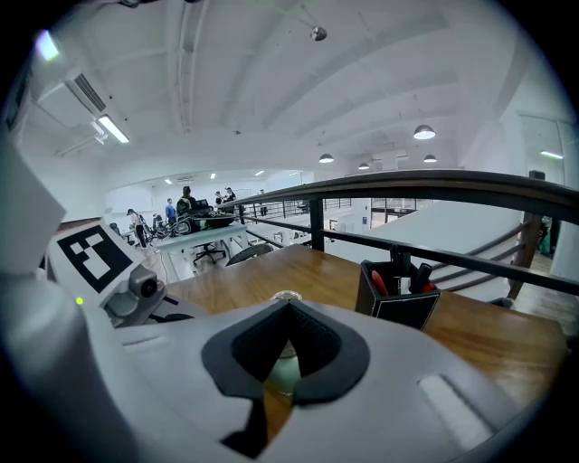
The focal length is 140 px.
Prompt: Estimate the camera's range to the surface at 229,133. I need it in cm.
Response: 369.3

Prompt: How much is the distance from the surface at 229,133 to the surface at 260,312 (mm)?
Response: 5213

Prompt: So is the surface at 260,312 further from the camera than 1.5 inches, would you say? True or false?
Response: true

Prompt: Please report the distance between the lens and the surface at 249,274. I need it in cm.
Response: 45.1

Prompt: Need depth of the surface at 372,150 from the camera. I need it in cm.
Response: 495.9

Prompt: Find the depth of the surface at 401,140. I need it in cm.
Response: 388.2

